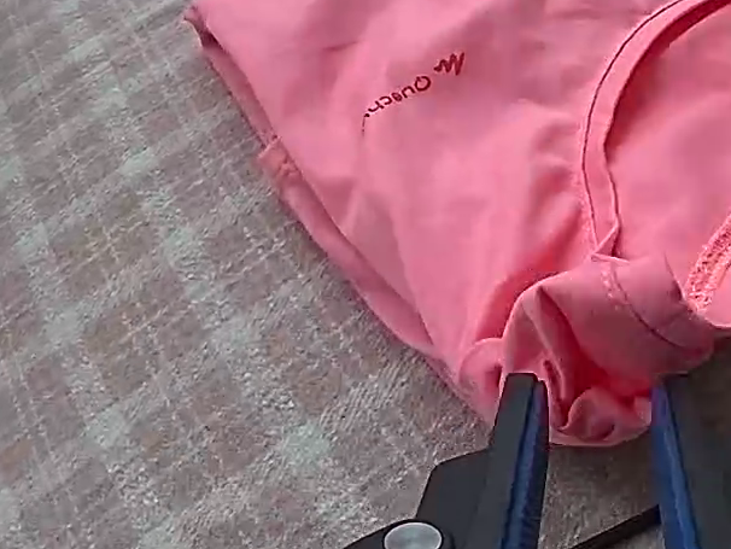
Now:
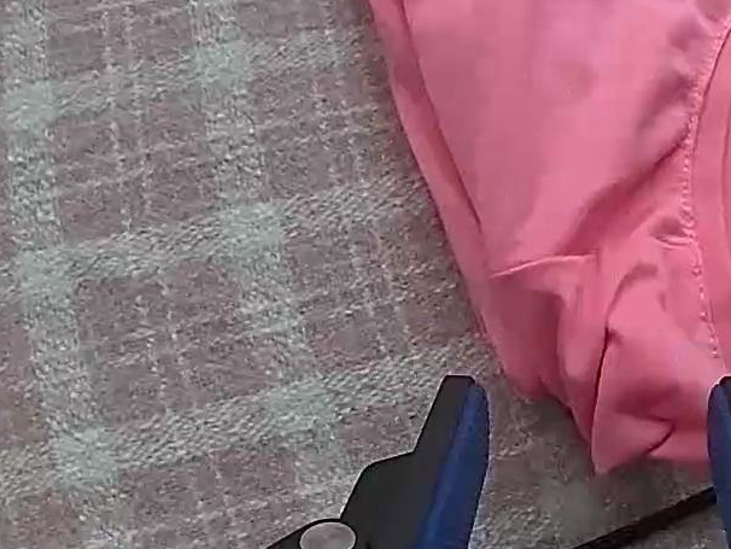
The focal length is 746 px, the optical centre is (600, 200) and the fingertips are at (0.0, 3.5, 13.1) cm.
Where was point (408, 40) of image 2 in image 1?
[354, 252]
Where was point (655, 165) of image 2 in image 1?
[560, 245]
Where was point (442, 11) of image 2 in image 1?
[362, 216]
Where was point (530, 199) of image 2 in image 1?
[462, 316]
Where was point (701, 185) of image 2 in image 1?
[606, 239]
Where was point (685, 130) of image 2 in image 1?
[580, 207]
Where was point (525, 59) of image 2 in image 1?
[415, 212]
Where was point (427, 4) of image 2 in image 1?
[351, 217]
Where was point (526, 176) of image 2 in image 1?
[454, 301]
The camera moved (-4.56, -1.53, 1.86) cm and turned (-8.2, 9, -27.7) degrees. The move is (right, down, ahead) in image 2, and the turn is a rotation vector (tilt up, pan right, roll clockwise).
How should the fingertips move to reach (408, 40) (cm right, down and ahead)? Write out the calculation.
Same point in image 1: (354, 252)
Lens distortion: small
Without the rotation = (354, 252) rotated by (8.2, -9, 27.7) degrees = (247, -11)
Disparity in x = 247 - 408 = -161 px
Pixels from centre = 247 - 600 = -353 px
Depth = (focal length · move right - pixels from centre · move ahead) / disparity = (746 · (-4.56) - (-353) · 1.86) / (-161) = (-3401.76 - (-656.58)) / (-161) = -2745.18 / (-161) = 17.1 cm
Right of the camera ≈ -4.6 cm
Down from the camera ≈ -3.8 cm
Offset = (right, down, depth) - fingertips = (-4.6, -3.8, 17.1) - (0.0, 3.5, 13.1) = (-4.6, -7.3, 4.0) cm
Between the fingers? no
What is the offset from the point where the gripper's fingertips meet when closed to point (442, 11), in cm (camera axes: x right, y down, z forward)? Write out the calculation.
Same point in image 1: (362, 216)
Lens distortion: small
Without the rotation = (362, 216) rotated by (8.2, -9, 27.7) degrees = (272, -42)
Disparity in x = 272 - 442 = -170 px
Pixels from centre = 272 - 600 = -328 px
Depth = (focal length · move right - pixels from centre · move ahead) / disparity = (746 · (-4.56) - (-328) · 1.86) / (-170) = (-3401.76 - (-610.08)) / (-170) = -2791.68 / (-170) = 16.4 cm
Right of the camera ≈ -3.6 cm
Down from the camera ≈ -4.3 cm
Offset = (right, down, depth) - fingertips = (-3.6, -4.3, 16.4) - (0.0, 3.5, 13.1) = (-3.6, -7.8, 3.3) cm
Between the fingers? no
